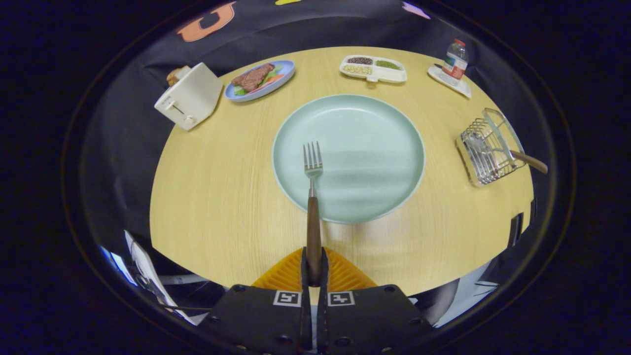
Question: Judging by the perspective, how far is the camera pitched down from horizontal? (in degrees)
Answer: 67 degrees

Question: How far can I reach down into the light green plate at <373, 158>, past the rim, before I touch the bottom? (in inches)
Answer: 0.9 in

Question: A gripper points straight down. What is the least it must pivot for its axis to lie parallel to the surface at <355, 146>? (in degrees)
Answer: 88 degrees

